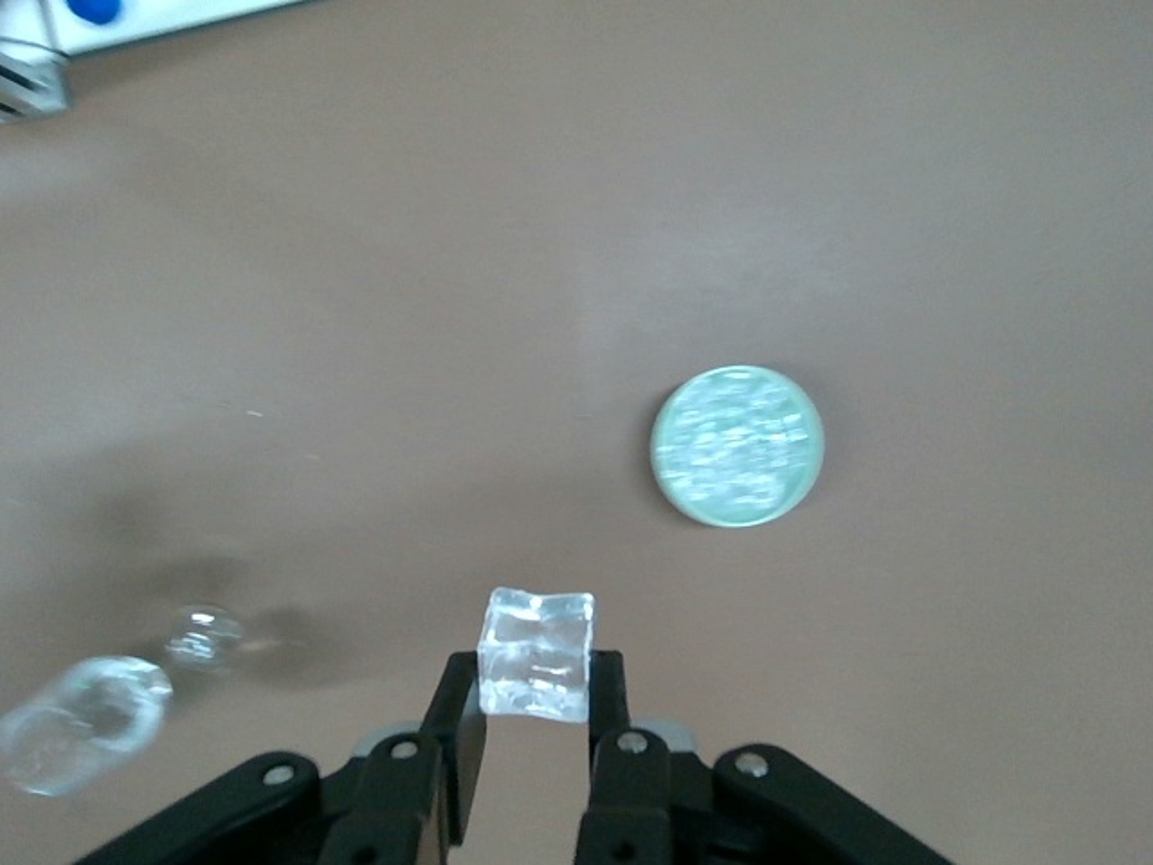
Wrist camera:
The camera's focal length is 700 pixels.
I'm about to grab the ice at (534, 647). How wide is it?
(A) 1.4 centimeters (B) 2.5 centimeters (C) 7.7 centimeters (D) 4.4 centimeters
(B)
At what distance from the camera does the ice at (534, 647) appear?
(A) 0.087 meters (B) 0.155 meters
(B)
